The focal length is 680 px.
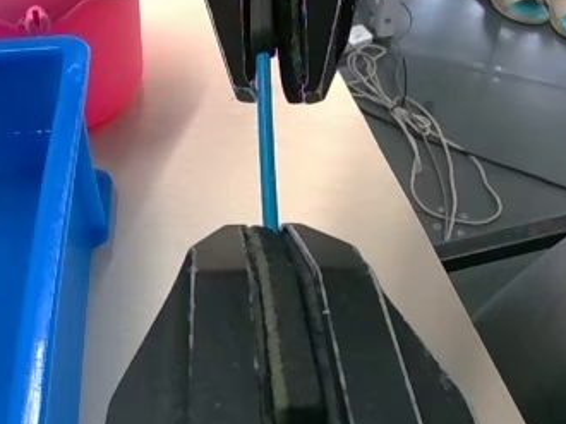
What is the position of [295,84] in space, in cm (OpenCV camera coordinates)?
(0.2, -2.1, 11.5)

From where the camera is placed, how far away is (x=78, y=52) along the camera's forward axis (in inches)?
10.39

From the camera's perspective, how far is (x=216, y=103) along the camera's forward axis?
371 millimetres

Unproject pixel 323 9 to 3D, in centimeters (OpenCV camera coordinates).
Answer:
(0.6, -3.3, 10.9)

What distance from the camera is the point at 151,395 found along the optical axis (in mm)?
62

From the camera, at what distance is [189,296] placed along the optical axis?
0.070m

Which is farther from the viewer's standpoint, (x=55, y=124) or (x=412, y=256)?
(x=412, y=256)

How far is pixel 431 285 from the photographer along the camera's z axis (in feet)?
0.971

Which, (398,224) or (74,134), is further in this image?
(398,224)

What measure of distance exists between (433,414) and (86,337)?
0.217m

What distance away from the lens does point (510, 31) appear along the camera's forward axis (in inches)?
67.56

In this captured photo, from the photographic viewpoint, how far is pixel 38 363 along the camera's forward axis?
173mm

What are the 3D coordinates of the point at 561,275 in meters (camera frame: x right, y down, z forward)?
(0.160, 0.037, 0.395)

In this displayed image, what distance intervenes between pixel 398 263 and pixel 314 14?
0.207 metres

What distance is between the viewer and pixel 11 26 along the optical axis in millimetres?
295

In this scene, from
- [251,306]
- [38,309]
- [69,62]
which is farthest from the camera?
[69,62]

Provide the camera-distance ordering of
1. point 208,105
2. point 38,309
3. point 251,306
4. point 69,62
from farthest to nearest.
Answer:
point 208,105 > point 69,62 > point 38,309 > point 251,306

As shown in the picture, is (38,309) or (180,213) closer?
(38,309)

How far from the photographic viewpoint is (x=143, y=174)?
13.07 inches

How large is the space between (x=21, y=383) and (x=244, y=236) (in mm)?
115

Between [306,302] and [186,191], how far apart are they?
26.0 cm

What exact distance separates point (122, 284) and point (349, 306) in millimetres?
225
